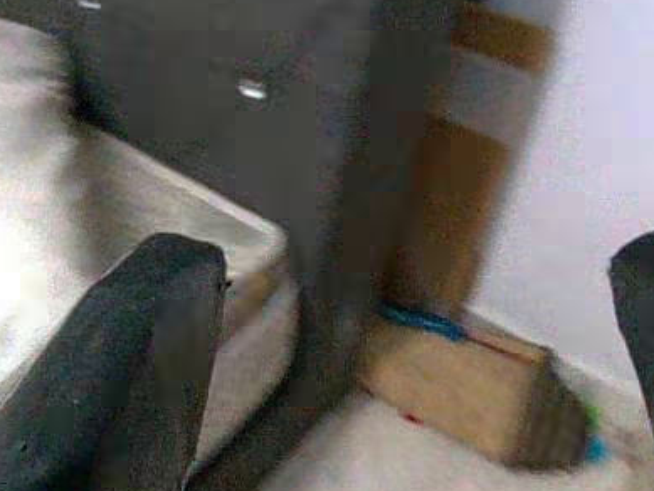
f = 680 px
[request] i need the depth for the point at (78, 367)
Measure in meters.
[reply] The point at (78, 367) sits about 0.065 meters away.
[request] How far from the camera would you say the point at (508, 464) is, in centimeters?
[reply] Its depth is about 108.0 centimeters.
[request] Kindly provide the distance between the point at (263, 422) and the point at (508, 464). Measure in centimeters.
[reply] I'd say 43.7 centimeters.
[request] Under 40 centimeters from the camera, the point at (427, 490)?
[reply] no
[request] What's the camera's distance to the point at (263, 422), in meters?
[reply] 0.874 meters or so.
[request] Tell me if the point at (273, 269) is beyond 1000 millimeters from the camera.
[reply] no
